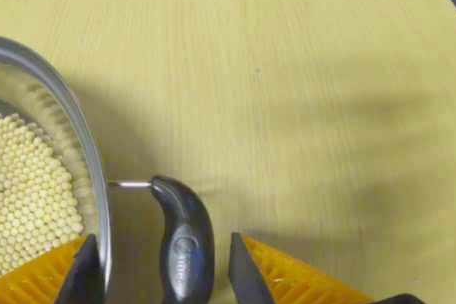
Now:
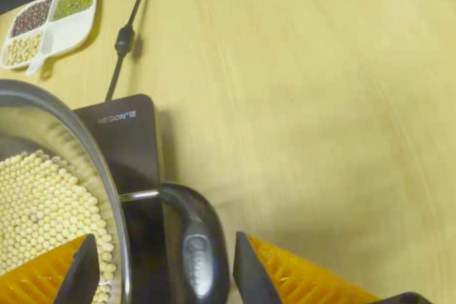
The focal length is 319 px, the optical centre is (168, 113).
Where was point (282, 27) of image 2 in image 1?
[14, 4]
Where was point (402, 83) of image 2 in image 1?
[68, 65]
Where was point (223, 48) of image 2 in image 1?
out of view
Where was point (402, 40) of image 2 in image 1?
[112, 20]
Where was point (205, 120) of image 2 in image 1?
out of view
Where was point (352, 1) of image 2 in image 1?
out of view
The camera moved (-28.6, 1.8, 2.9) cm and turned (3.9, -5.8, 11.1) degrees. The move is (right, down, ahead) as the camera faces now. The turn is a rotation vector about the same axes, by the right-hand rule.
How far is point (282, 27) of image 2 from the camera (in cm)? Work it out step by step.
Match in image 1: (14, 4)
Lens distortion: too large to triangulate
Depth by eye: about 31.3 cm
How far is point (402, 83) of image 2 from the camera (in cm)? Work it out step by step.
Match in image 1: (68, 65)
Lens distortion: too large to triangulate
Depth by eye: about 24.2 cm
